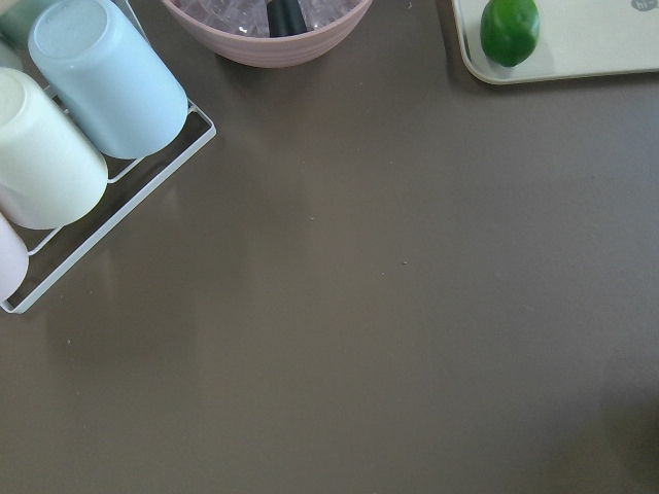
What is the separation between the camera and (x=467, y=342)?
1.348 feet

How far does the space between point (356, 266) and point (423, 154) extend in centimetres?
12.2

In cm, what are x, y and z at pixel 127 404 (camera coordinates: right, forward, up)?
(-16.3, 38.5, -12.5)

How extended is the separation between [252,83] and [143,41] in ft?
0.50

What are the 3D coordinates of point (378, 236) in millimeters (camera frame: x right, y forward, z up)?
(43, 424, 12)

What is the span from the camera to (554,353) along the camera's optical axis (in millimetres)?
414

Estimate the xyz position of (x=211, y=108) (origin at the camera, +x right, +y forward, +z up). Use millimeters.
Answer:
(-108, 436, 129)

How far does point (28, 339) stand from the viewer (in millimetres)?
390

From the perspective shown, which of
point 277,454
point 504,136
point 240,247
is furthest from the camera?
point 504,136

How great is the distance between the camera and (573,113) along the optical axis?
45.8 cm

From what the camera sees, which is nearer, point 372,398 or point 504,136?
point 372,398

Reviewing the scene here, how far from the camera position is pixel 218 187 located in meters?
0.42

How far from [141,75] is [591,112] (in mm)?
403

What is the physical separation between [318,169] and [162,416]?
24.6 centimetres

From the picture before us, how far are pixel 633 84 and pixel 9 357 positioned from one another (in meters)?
0.62

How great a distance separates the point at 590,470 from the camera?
1.302 feet

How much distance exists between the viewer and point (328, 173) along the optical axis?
0.43 metres

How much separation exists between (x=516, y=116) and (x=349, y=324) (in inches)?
9.93

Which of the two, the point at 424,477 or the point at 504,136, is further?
the point at 504,136

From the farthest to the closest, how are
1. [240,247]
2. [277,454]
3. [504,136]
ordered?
[504,136], [240,247], [277,454]

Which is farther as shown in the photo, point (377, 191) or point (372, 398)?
point (377, 191)

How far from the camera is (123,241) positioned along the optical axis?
1.343ft

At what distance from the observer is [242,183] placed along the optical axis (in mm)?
425
